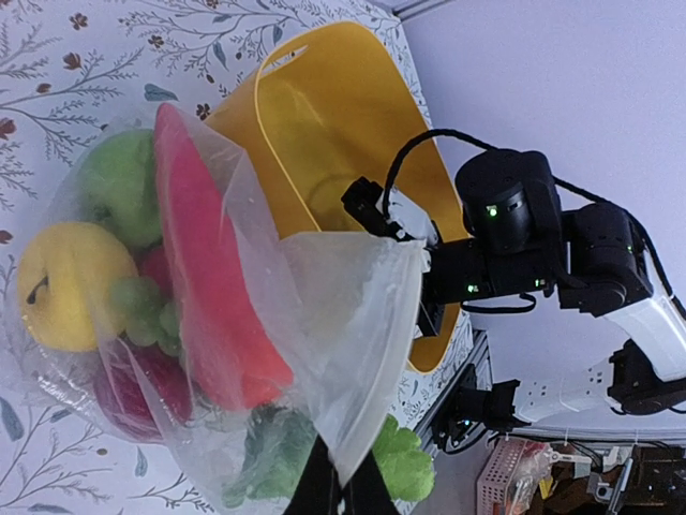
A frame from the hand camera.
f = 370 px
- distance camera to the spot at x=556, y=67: 54cm
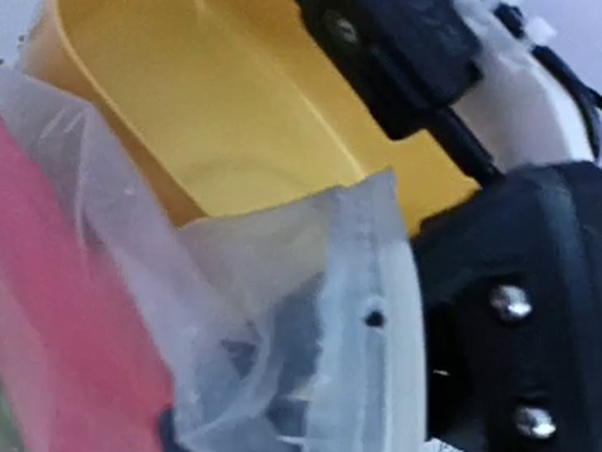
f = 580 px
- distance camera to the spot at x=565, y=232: 9cm
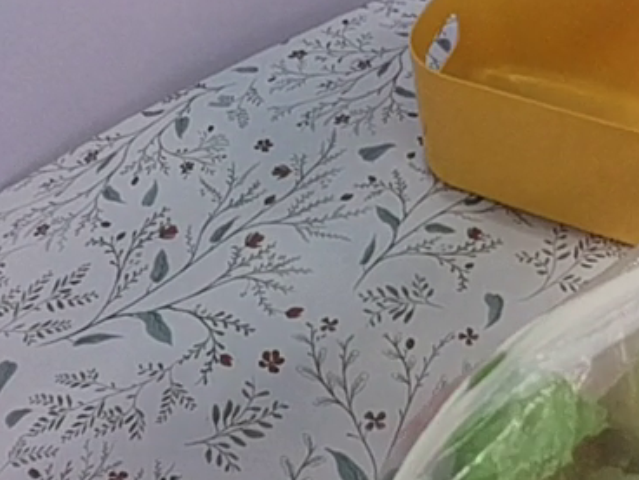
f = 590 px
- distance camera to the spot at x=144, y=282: 44cm
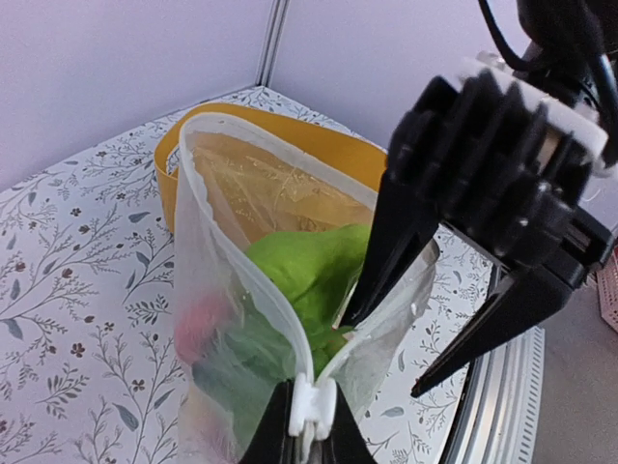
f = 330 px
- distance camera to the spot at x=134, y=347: 30cm
